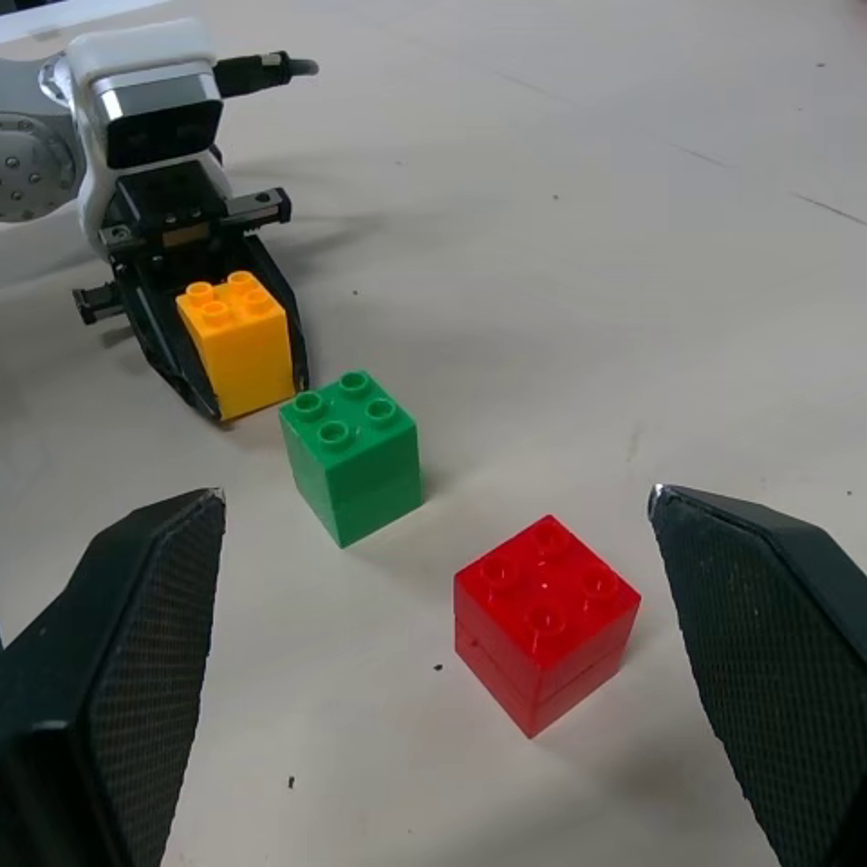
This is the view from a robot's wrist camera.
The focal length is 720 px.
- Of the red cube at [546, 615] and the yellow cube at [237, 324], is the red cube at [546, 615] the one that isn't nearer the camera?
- no
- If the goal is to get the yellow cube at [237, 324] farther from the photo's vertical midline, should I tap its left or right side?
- right
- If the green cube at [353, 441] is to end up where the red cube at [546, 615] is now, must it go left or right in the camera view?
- right
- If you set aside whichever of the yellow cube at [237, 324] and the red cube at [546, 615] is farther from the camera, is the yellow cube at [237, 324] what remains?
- no
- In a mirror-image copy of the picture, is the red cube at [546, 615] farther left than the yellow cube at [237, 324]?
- yes
